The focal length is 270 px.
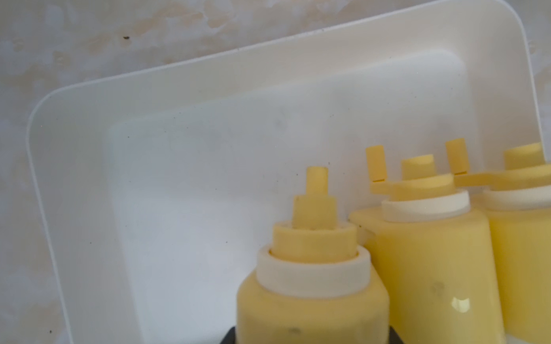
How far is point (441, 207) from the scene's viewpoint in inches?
3.66

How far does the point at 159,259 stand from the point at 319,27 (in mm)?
184

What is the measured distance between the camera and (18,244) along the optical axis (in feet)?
0.686

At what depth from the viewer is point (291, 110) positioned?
183 mm

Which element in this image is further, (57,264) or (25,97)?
(25,97)

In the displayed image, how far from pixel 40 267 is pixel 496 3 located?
322mm

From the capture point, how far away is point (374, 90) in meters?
0.175

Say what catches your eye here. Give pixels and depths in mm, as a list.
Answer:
- yellow bottle-shaped plastic pencil sharpener (309, 309): 66 mm
- white rectangular plastic tray (72, 175): 179 mm

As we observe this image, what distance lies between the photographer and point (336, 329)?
2.48 inches

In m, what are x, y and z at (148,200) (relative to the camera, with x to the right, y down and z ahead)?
(-0.084, 0.019, 0.195)

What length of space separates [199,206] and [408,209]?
138mm

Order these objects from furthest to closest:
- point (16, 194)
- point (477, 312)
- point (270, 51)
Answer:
point (16, 194), point (270, 51), point (477, 312)

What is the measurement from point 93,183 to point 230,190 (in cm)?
8.6

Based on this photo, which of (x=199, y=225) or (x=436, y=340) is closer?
(x=436, y=340)

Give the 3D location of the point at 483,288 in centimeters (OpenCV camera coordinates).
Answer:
(7.7, 4.1, 8.6)

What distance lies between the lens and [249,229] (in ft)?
0.601

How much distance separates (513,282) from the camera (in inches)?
3.53

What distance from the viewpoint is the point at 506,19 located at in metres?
0.130
